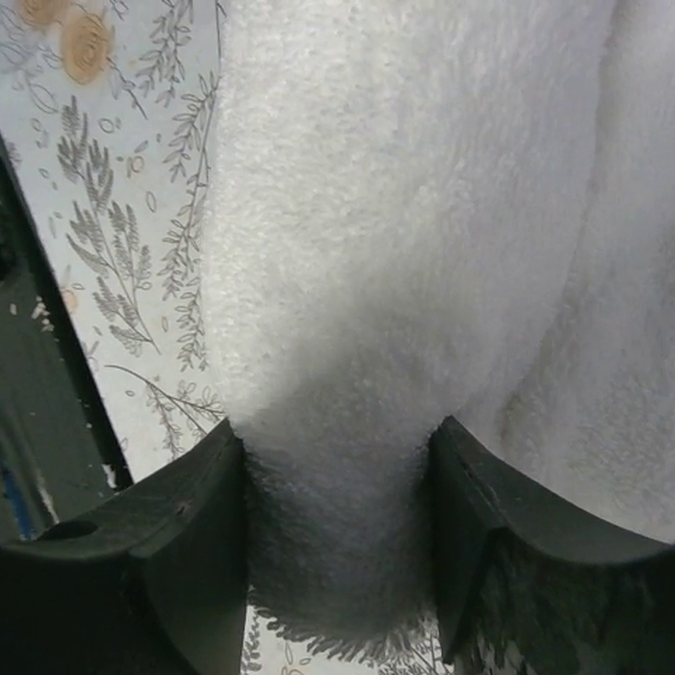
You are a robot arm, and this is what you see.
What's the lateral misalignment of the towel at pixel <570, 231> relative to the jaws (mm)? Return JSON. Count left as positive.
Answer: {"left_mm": -53}
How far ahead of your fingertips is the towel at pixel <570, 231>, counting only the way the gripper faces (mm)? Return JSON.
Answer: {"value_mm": 29}
